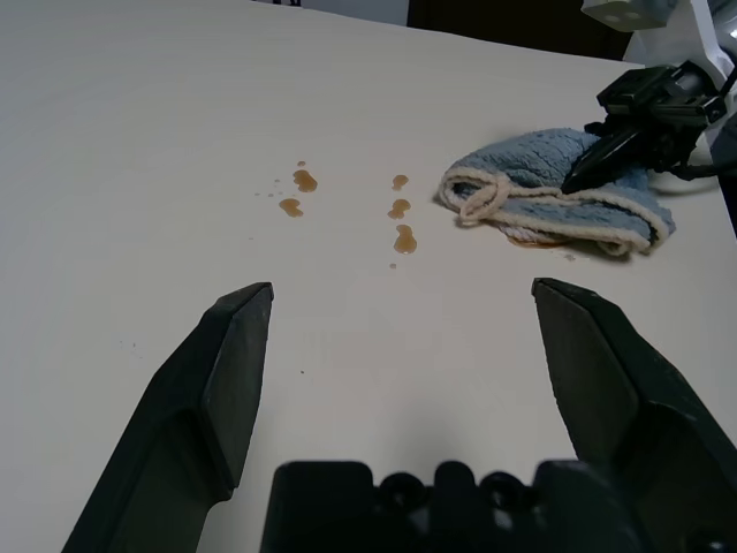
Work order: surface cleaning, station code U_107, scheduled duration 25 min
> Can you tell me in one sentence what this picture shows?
A robot's dark gripper fingers frame a pale tabletop with small brownish liquid spots on it, while another black gripper at the upper right presses on a blue cloth with a cream edge.
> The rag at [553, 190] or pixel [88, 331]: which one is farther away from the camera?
The rag at [553, 190].
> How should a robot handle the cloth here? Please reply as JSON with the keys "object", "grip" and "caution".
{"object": "blue cloth with cream trim", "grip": "pinch a bunched fold firmly, or press down on it from above to wipe", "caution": "keep the soiled side down and avoid snagging the loop on the fingers"}
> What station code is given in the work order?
U_107
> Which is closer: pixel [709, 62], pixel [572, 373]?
Pixel [572, 373].
